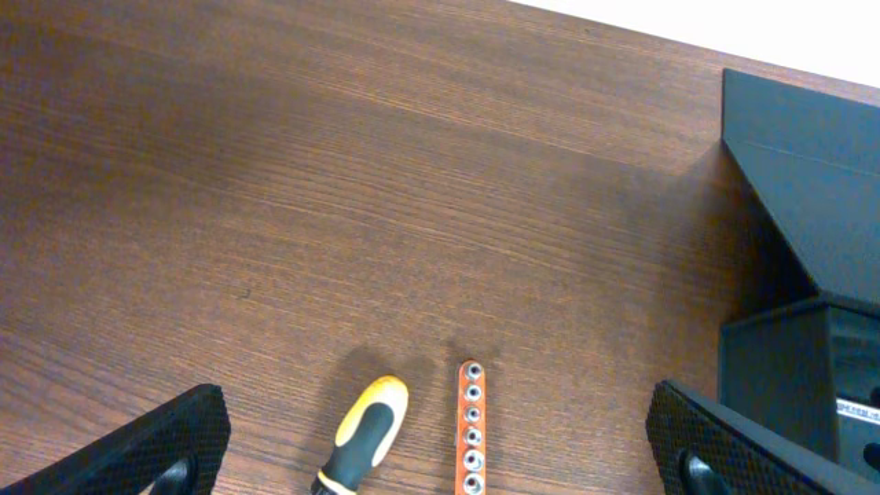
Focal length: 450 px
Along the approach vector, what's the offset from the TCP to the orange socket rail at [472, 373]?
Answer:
I'd say 14.1 centimeters.
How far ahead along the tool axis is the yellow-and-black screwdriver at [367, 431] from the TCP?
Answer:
10.6 centimeters.
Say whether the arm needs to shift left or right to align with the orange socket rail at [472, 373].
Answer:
That's right.
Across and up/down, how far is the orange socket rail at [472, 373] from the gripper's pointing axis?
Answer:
In the gripper's frame, pointing the fingers straight at the orange socket rail at [472, 373] calls for a shift of 1.9 centimeters to the right and 11.7 centimeters down.
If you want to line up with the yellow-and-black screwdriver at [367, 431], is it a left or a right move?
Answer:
For the yellow-and-black screwdriver at [367, 431], it's left.
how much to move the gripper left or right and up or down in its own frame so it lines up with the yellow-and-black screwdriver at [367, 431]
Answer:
Shift 4.1 centimeters to the left and 12.7 centimeters down.
